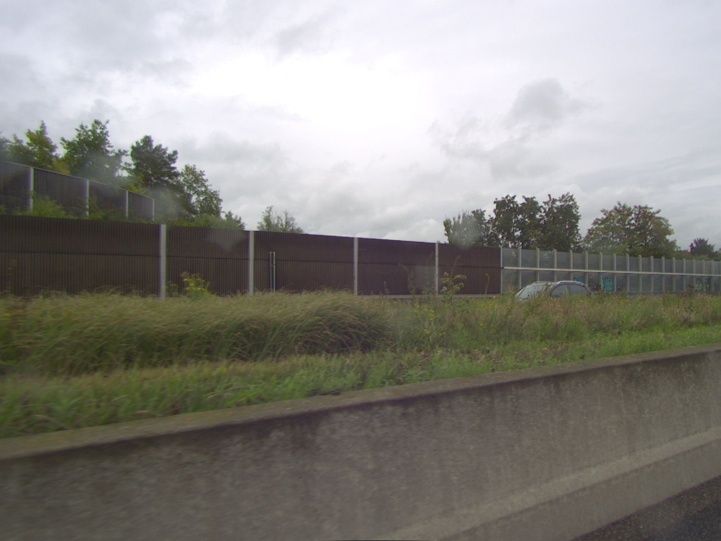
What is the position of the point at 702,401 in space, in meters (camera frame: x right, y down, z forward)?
(2.80, 1.03, 3.50)

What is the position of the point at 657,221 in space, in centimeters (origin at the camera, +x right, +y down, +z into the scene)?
(3710, -586, 5381)

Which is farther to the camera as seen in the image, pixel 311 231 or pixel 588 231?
pixel 588 231

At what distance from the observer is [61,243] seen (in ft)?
62.0

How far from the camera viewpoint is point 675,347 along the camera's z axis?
3570 mm

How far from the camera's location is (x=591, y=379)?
2.85 m

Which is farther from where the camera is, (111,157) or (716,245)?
(716,245)

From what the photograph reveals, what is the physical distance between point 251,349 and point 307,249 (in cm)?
2065

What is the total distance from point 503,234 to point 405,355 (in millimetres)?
64014

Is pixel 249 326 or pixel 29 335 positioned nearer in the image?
pixel 29 335

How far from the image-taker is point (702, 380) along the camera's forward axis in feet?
11.5

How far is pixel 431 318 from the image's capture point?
4.76m

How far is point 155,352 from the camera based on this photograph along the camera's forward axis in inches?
125

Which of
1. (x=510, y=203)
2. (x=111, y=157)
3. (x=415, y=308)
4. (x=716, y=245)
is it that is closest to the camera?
(x=415, y=308)

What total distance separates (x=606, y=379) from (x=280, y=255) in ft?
69.9

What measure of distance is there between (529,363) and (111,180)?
41.6m

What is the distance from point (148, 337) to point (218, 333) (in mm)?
476

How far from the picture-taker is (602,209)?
186ft

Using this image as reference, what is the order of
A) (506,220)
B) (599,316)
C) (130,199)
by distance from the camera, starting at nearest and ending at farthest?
(599,316) < (130,199) < (506,220)

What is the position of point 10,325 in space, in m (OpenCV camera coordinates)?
(-2.26, 0.34, 2.97)

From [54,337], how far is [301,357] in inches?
64.4

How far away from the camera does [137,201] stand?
41086mm

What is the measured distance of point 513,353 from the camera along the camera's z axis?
3.57m
